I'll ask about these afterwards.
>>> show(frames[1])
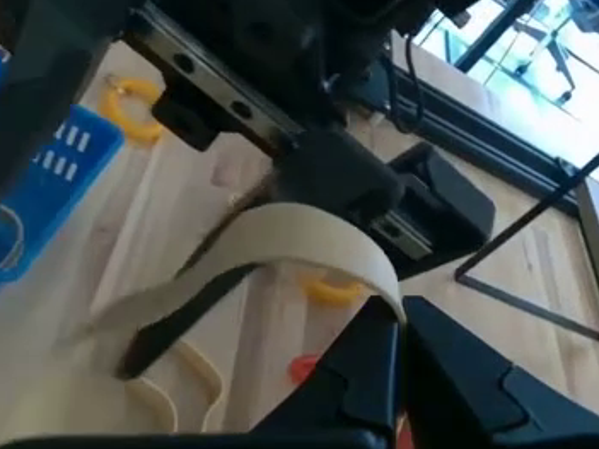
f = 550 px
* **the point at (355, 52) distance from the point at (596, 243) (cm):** 28
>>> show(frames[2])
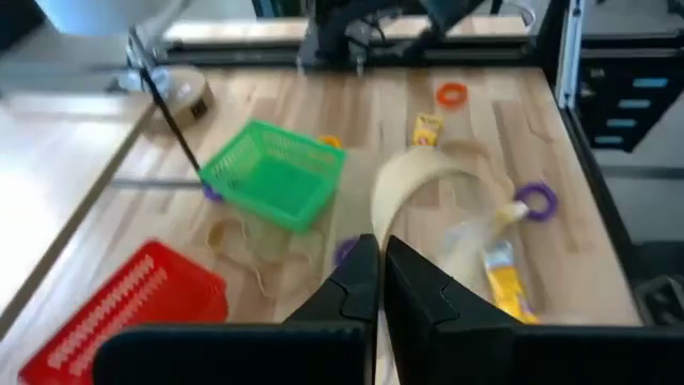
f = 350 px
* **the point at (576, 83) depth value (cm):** 52
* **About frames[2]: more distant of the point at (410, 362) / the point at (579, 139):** point at (579, 139)
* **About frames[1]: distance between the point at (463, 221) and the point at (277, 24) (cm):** 7
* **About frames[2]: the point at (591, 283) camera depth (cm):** 36
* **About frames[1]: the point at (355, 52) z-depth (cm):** 15
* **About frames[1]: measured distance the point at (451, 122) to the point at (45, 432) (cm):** 51
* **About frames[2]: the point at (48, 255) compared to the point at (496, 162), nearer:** point at (48, 255)
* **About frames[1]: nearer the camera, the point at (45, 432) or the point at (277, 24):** point at (277, 24)
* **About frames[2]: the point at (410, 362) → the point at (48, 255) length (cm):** 31
